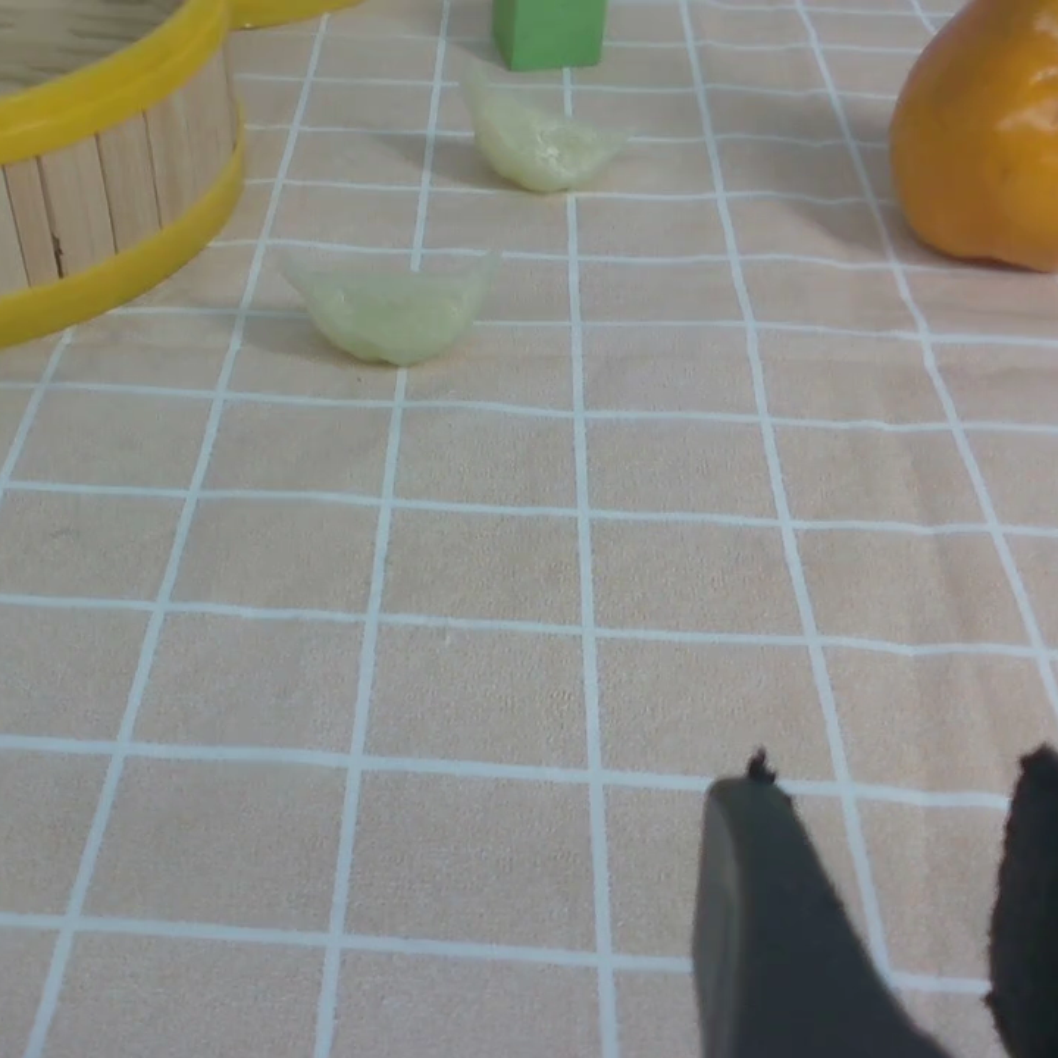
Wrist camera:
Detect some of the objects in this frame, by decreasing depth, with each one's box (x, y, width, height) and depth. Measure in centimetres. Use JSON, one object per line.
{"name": "pale green shell-shaped object", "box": [460, 66, 169, 126], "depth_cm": 45.2}
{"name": "pale green shell-shaped object", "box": [279, 254, 221, 113], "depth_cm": 35.9}

